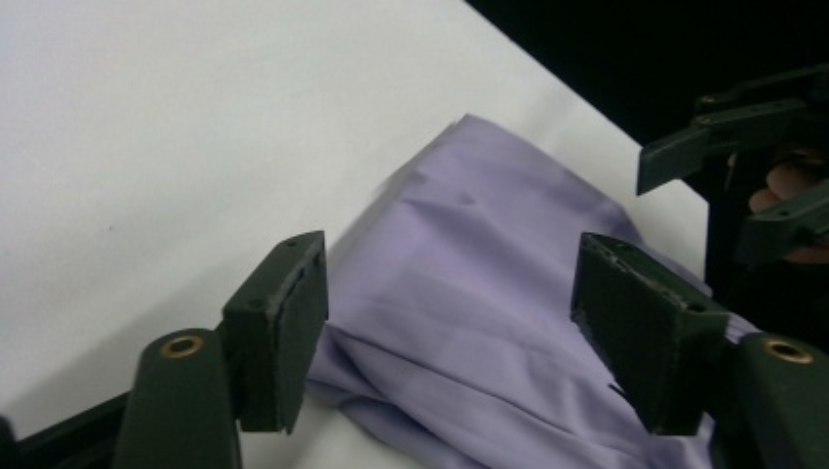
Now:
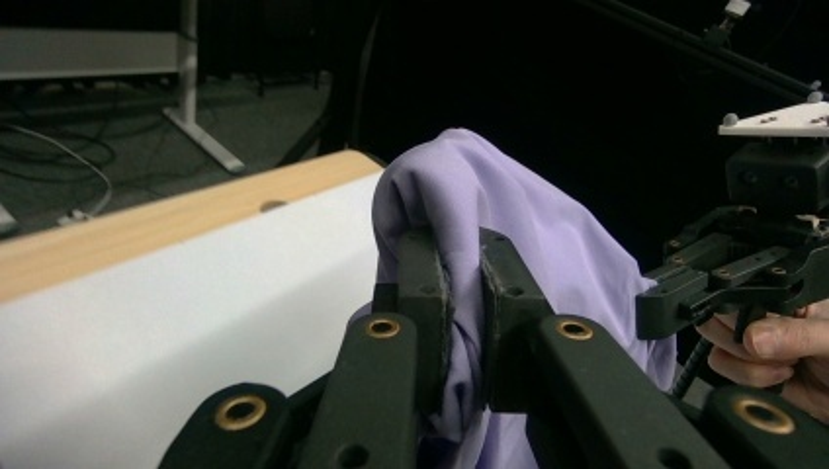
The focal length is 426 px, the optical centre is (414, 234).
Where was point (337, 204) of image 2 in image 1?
out of view
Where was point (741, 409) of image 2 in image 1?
on the gripper
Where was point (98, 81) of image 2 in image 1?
out of view
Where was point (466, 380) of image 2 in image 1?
moved
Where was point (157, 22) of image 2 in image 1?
out of view
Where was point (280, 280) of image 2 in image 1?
out of view
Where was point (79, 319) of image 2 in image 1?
out of view
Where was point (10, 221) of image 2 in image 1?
out of view
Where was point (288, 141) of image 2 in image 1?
out of view
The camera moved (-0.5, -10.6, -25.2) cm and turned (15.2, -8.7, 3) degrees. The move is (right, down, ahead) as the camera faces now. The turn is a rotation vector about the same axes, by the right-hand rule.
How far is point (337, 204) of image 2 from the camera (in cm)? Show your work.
Match in image 1: out of view, so can't triangulate
Estimated depth: about 62.5 cm
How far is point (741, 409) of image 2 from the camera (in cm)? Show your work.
Match in image 1: it moves with the camera, so can't triangulate
Estimated depth: about 5.5 cm
